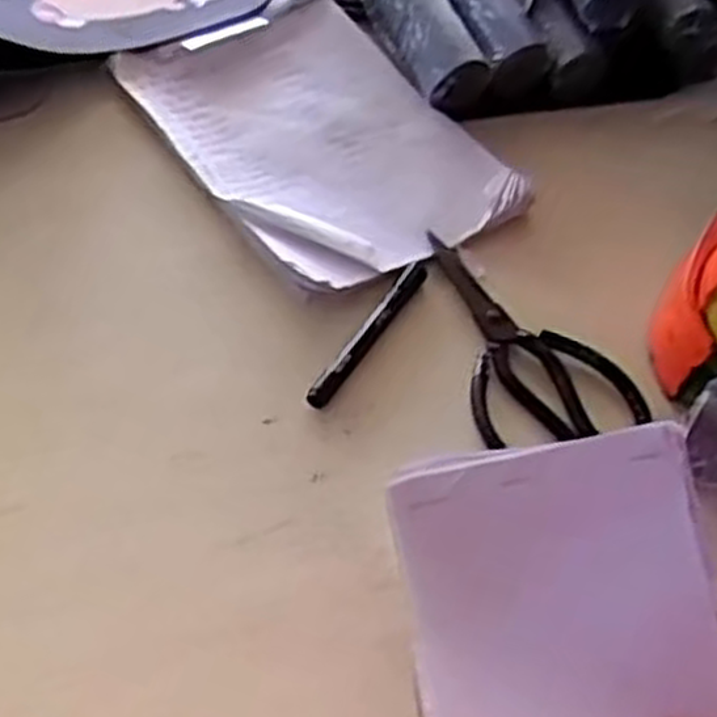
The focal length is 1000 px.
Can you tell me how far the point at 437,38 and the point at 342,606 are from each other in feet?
1.542

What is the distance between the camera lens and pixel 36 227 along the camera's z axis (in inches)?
27.47

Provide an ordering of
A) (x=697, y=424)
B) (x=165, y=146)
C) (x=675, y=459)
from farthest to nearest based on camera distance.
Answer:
1. (x=165, y=146)
2. (x=697, y=424)
3. (x=675, y=459)

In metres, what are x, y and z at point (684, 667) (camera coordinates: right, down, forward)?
(0.162, 0.156, 0.519)

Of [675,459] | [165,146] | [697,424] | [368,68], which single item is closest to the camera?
[675,459]

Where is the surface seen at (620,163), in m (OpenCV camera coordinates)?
(0.195, -0.147, 0.808)

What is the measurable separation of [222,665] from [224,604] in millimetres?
36

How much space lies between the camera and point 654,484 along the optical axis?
527mm

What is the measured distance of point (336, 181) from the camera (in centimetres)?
76.2

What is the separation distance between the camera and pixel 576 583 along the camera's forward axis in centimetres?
53.9

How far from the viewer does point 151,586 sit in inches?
21.88

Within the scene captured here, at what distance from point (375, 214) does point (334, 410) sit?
172mm

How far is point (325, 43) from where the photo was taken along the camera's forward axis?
85.1cm

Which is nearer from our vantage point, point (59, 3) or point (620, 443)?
point (620, 443)

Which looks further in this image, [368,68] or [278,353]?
[368,68]

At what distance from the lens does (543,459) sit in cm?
54.8

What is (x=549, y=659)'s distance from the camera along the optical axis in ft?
1.754

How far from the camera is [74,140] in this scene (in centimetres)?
74.1

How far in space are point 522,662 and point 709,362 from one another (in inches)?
9.37

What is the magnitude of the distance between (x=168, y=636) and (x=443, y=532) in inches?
6.44

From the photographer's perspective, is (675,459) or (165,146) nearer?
(675,459)

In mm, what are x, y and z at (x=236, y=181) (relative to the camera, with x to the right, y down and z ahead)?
(-91, -129, 739)

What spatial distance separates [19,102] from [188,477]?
347 millimetres
